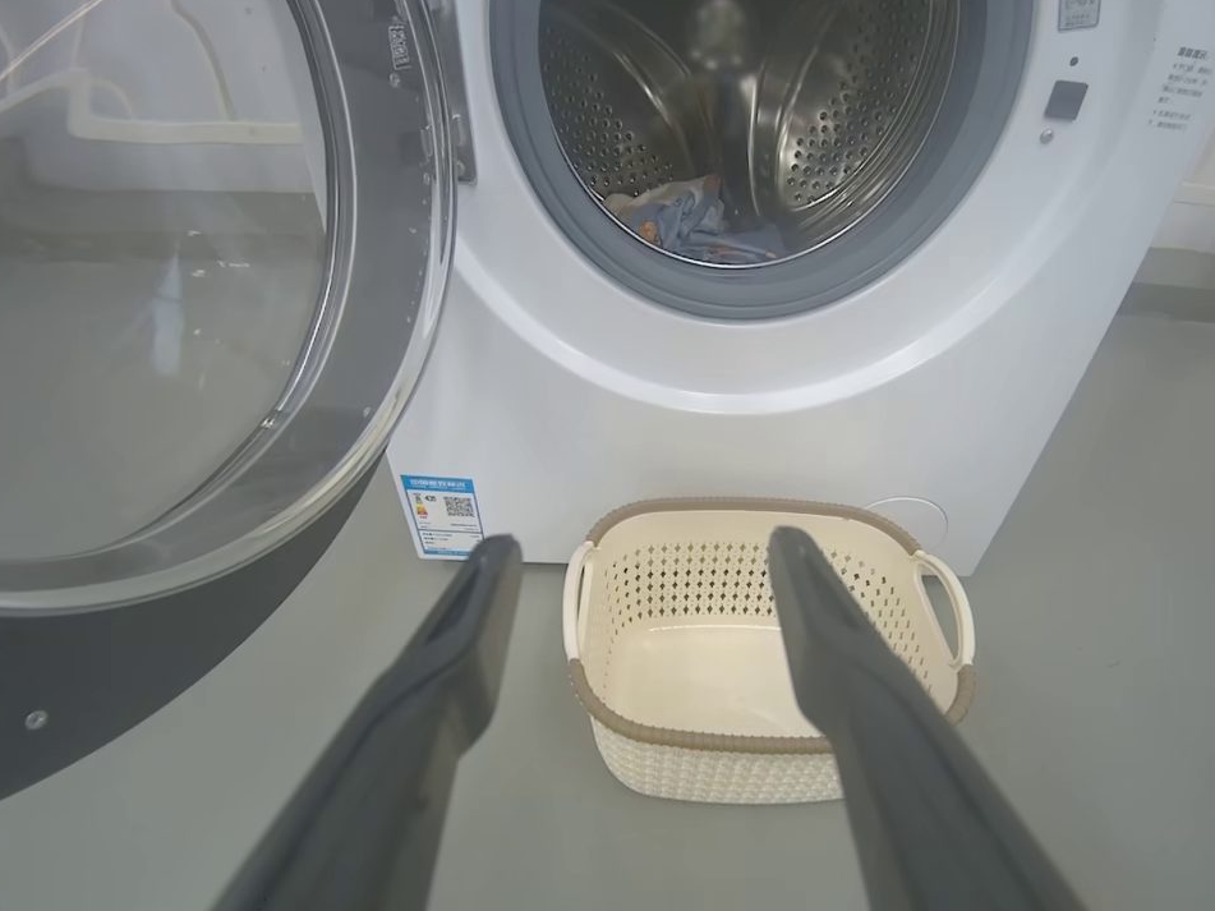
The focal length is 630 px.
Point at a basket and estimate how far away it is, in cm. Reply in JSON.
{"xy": [677, 659], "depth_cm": 56.2}
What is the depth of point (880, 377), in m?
0.482
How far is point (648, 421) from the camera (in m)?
0.505
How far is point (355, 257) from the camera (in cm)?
28.5
